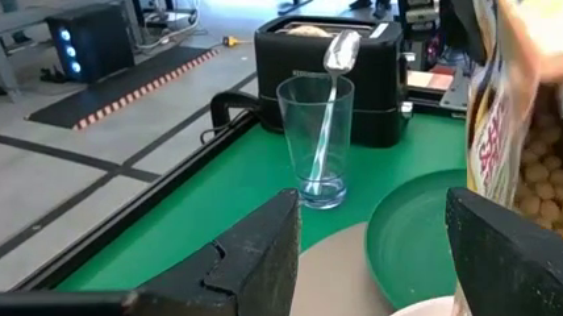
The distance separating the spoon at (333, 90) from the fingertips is 0.40 m.
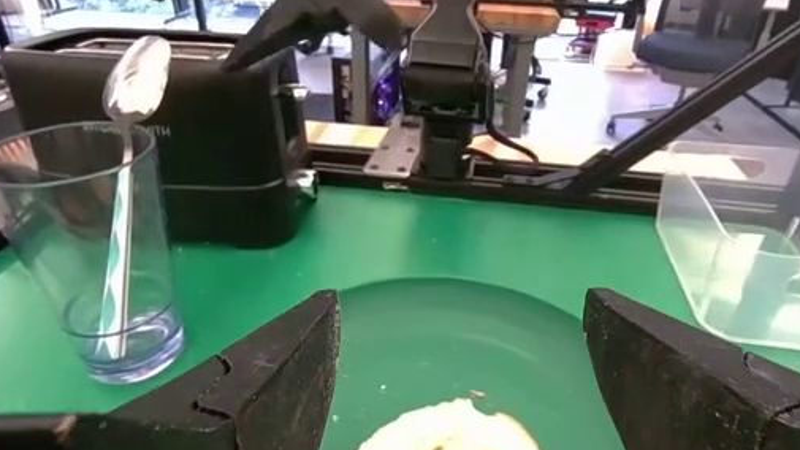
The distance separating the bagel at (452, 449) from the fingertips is 0.17 m.
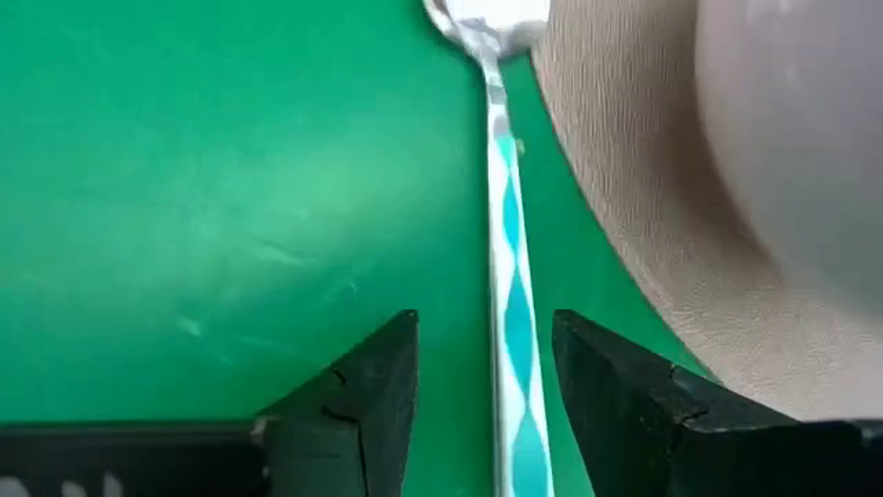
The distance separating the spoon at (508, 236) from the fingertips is 0.03 m.
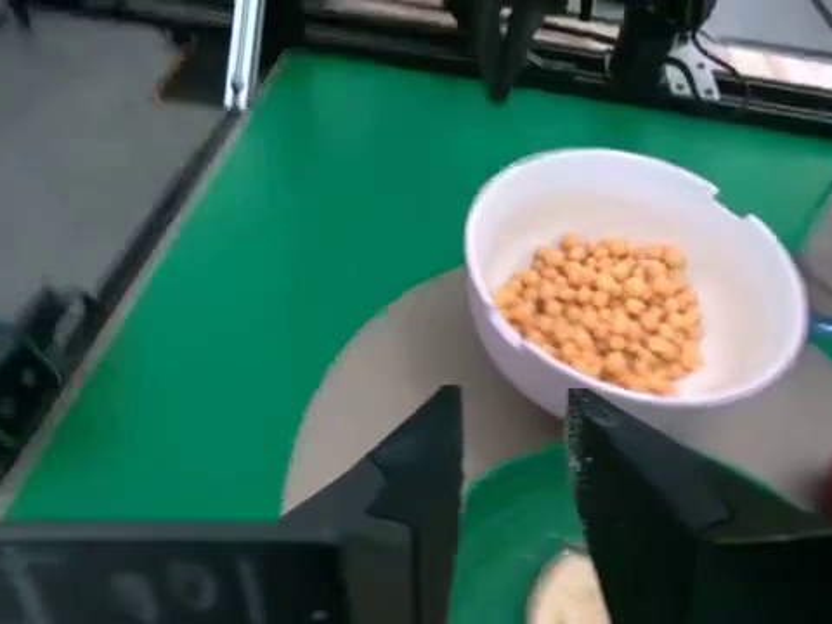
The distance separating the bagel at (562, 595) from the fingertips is 0.18 m.
